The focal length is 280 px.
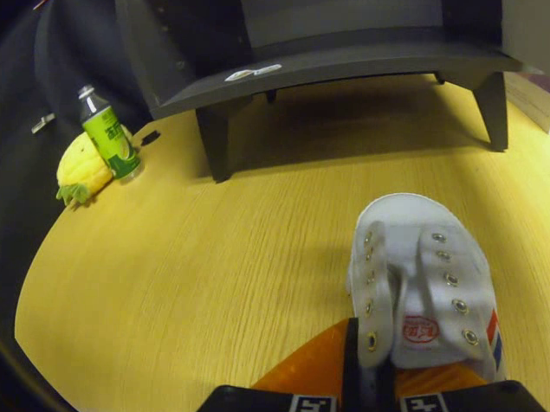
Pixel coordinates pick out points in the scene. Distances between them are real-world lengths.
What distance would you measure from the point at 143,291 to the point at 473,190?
342mm

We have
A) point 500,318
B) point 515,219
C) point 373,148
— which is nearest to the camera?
point 500,318

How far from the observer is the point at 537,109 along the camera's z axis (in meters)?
0.231

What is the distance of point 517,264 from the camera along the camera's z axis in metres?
0.147

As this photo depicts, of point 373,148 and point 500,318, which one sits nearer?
point 500,318

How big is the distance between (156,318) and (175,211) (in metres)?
0.149

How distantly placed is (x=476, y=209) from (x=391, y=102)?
25.3cm

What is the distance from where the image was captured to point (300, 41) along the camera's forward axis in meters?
0.369

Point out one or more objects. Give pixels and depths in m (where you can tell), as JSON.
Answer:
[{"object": "shoe cabinet", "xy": [328, 38]}, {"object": "white shoe", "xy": [424, 276]}, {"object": "desk", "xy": [197, 272], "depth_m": 0.252}]

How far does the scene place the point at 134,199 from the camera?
399mm

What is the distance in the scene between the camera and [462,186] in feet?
0.714

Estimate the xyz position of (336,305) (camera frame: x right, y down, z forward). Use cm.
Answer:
(3.9, 8.0, 18.5)

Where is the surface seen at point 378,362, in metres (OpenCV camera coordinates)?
(0.034, 0.070, 0.088)

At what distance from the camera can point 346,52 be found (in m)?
0.231

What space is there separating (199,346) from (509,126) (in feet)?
1.433

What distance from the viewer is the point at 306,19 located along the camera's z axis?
1.331 feet

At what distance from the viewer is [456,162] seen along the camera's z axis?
0.242 metres

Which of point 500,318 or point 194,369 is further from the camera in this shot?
point 194,369
